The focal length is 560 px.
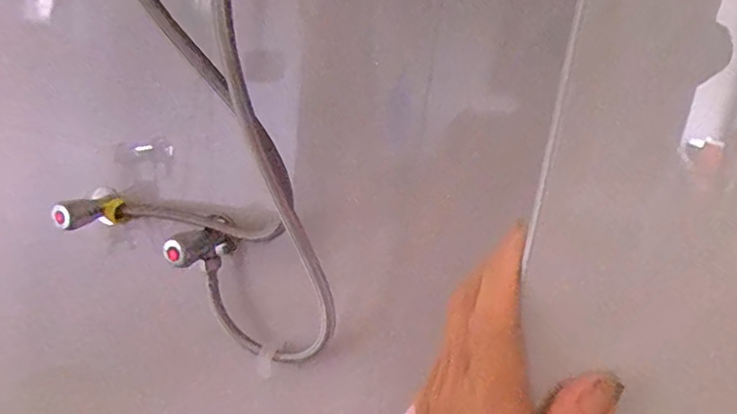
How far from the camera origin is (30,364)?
38.11 inches

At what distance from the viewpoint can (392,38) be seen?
75.2 cm

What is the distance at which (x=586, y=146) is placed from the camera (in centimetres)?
119.4

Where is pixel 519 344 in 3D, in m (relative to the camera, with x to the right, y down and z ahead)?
(0.059, 0.054, 0.219)

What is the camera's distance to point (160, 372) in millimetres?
1046

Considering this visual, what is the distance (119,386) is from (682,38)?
4.835 feet

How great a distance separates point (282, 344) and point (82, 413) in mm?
670

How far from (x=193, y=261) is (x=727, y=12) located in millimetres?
1464

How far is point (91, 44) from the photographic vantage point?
58.9 cm

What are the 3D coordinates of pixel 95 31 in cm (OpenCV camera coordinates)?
(-26.8, -17.2, 54.8)

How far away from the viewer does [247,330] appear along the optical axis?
0.629 metres

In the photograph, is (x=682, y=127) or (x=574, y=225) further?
(x=682, y=127)

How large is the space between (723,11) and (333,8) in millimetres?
1222

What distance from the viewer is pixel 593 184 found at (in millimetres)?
1214

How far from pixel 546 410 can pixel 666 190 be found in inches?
50.22

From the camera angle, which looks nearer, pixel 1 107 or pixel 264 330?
pixel 264 330

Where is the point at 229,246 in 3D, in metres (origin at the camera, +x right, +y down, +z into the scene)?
(-0.154, 0.044, 0.620)

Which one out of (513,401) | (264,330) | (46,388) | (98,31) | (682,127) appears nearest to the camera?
(513,401)

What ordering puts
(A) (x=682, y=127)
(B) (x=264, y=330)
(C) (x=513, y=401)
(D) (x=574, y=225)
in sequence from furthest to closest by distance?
(A) (x=682, y=127), (D) (x=574, y=225), (B) (x=264, y=330), (C) (x=513, y=401)

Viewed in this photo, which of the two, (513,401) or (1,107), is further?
(1,107)

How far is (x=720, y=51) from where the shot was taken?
139.8cm

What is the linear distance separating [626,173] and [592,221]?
13.6 cm

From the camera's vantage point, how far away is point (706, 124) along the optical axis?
1.496 meters
